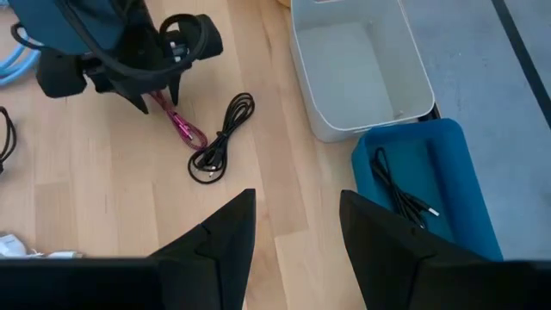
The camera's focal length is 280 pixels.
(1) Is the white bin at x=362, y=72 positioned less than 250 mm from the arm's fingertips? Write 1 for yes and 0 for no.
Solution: 0
